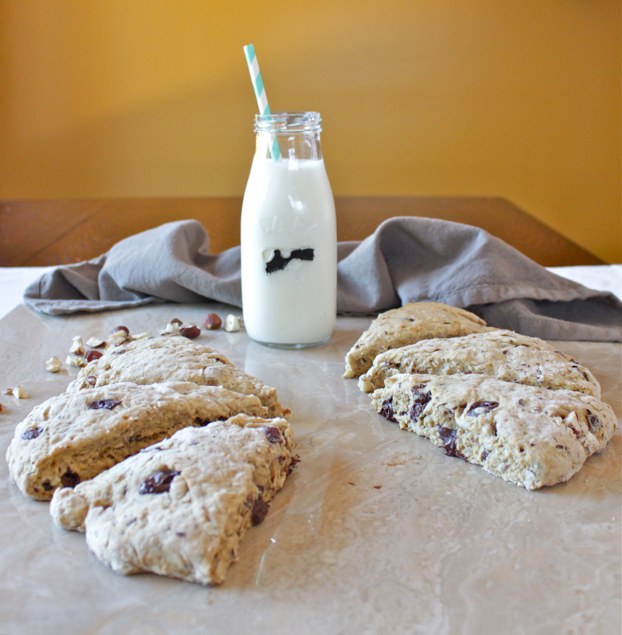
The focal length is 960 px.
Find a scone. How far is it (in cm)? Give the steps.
Location: (109, 429)
Edge pixels: (6, 459), (256, 397)
Size in the image = sqrt((256 - 6)^2 + (459 - 397)^2) = 258 px
Actual size ≈ 11.9 cm
Depth = focal length * actual size / size in the image = 960 * 11.9 / 258 = 44.3 cm
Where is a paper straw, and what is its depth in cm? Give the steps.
Location: (260, 92)
Edge pixels: (247, 45), (278, 159)
Size in the image = sqrt((278 - 247)^2 + (159 - 45)^2) = 118 px
Actual size ≈ 6.9 cm
Depth = focal length * actual size / size in the image = 960 * 6.9 / 118 = 56.1 cm
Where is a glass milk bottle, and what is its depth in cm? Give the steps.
Location: (288, 236)
Edge pixels: (288, 112), (290, 346)
Size in the image = sqrt((290 - 288)^2 + (346 - 112)^2) = 234 px
Actual size ≈ 14.1 cm
Depth = focal length * actual size / size in the image = 960 * 14.1 / 234 = 57.8 cm
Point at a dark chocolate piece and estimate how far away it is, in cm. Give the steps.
Location: (158, 482)
Edge pixels: (138, 493), (178, 472)
Size in the image = sqrt((178 - 138)^2 + (493 - 472)^2) = 45 px
Actual size ≈ 1.9 cm
Depth = focal length * actual size / size in the image = 960 * 1.9 / 45 = 40.5 cm
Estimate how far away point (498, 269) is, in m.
0.66
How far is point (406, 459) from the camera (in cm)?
46.5
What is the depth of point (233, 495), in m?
0.40
